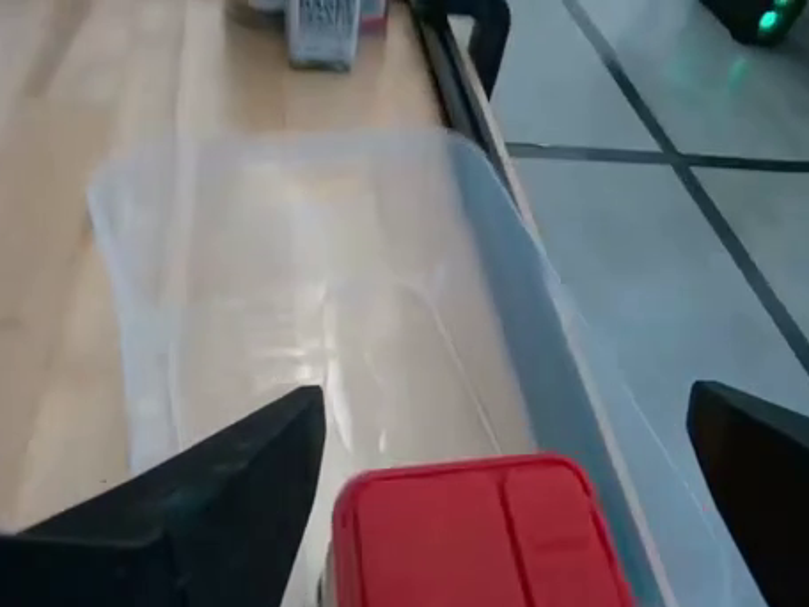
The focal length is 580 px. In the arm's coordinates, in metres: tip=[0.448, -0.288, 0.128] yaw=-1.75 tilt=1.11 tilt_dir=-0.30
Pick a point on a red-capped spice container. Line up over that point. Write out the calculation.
Red-capped spice container: at (476, 556)
Spot straight below the gripper: (455, 506)
Offset right in the picture ~ 0.005 m
Offset up in the picture ~ -0.011 m
Picture right, in the arm's axes = (cos(yaw), sin(yaw)) = (cos(-1.75), sin(-1.75)) = (-0.178, -0.984)
Picture up, in the arm's axes = (-sin(yaw), cos(yaw)) = (0.984, -0.178)
Move = offset right * picture right + offset up * picture up = 0.005 * (-0.178, -0.984) + (-0.011) * (0.984, -0.178) = (-0.012, -0.003) m
New position = tip + move = (0.448, -0.288) + (-0.012, -0.003) = (0.436, -0.291) m
Length of the move = sqrt((-0.012)**2 + (-0.003)**2) = 0.012 m
Already lined up (within 0.02 m)? 0.012 < 0.02, so yes
